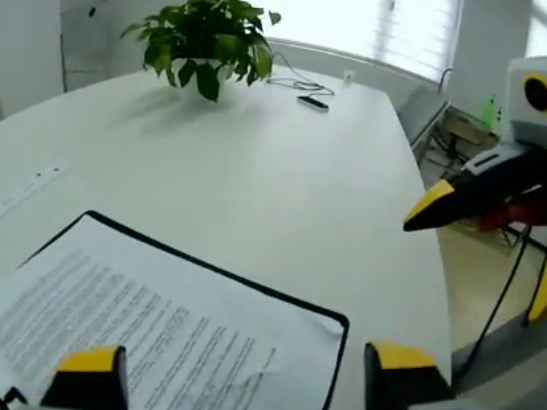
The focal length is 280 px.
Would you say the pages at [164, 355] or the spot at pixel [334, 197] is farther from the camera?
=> The spot at pixel [334, 197]
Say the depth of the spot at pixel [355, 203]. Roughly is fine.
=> About 40 centimetres
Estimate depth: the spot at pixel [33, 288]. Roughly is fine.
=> About 18 centimetres
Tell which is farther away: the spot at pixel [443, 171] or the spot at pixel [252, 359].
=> The spot at pixel [443, 171]
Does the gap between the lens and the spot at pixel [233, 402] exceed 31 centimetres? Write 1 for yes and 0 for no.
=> 0
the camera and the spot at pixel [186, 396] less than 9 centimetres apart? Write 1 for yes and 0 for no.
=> 0
